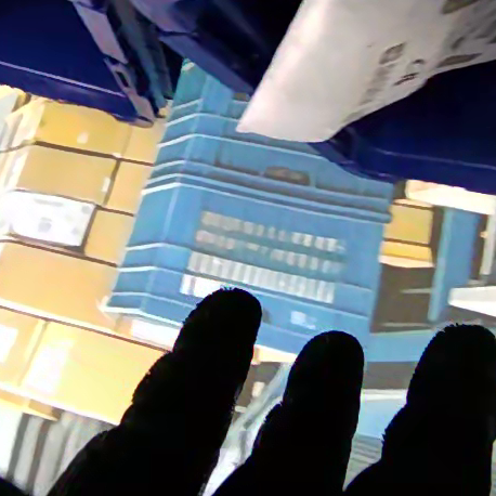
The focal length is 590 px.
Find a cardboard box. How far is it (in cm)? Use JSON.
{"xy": [89, 365], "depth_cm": 45.0}
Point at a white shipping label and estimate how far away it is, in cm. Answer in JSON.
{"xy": [368, 46], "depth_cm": 23.5}
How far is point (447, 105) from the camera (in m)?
0.399
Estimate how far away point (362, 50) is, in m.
0.237
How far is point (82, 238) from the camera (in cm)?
48.5
